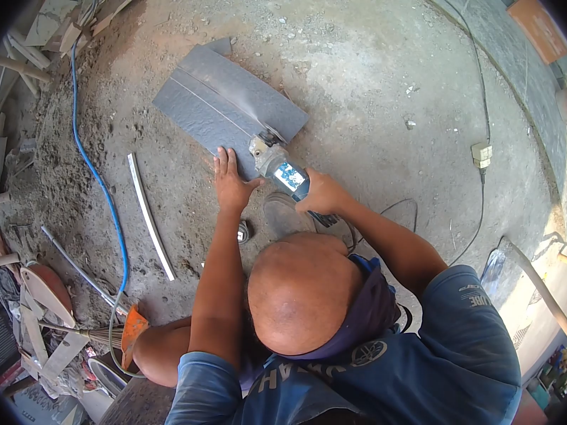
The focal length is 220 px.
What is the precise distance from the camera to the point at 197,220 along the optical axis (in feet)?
2.170

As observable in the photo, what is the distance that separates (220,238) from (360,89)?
0.524 metres

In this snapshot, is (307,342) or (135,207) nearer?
(307,342)

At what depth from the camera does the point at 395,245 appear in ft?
1.033

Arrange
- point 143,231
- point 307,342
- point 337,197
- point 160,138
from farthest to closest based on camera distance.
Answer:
1. point 143,231
2. point 160,138
3. point 337,197
4. point 307,342

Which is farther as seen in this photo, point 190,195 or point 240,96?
point 190,195

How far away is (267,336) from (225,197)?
1.091 feet

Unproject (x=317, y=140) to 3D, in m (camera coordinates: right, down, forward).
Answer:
(0.094, -0.200, 0.573)

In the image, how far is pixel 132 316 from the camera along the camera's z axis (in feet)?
2.155

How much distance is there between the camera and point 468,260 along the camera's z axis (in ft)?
1.989

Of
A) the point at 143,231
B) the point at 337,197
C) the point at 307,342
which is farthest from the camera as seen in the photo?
the point at 143,231

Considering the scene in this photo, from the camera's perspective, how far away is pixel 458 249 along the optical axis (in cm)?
60.2

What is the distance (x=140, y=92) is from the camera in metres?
0.582

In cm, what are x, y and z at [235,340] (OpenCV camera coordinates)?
(-7.8, 20.5, 30.0)

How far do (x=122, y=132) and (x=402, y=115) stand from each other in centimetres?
96.4

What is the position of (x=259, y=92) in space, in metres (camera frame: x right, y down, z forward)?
(-0.059, -0.295, 0.475)

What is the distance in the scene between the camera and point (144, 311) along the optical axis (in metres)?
0.766

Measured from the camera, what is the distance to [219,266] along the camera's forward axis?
0.352 m

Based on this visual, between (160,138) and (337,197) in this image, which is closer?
(337,197)

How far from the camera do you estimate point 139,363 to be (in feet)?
0.844

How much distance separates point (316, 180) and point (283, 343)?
1.034 feet

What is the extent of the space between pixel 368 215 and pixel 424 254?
122 mm

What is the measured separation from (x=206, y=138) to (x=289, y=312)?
476mm
